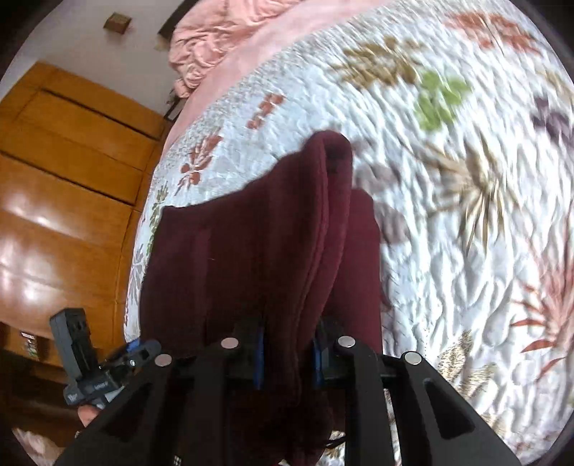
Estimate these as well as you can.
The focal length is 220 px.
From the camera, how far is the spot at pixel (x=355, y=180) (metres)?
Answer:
about 0.172 m
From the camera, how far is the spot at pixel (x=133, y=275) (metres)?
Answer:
about 0.562 m
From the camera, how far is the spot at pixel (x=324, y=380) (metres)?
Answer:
about 0.066 m
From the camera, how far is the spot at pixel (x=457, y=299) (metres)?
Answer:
about 0.102 m
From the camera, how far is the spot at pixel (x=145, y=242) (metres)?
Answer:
about 0.537 m
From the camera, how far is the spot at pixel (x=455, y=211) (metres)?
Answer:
about 0.115 m
